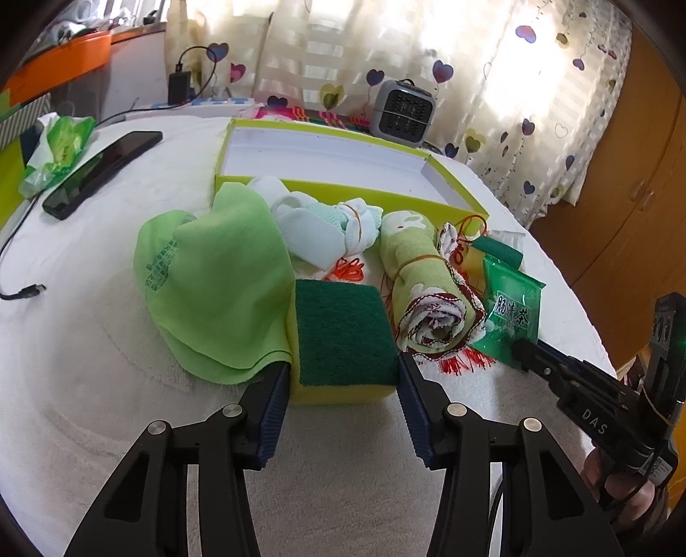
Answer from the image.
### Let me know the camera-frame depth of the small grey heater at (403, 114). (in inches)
16.4 in

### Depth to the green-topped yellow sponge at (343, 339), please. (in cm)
11.4 cm

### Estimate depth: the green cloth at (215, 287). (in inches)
4.3 in

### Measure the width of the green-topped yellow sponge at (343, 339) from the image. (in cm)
4.7 cm

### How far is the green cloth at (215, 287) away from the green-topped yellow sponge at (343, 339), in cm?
6.2 cm

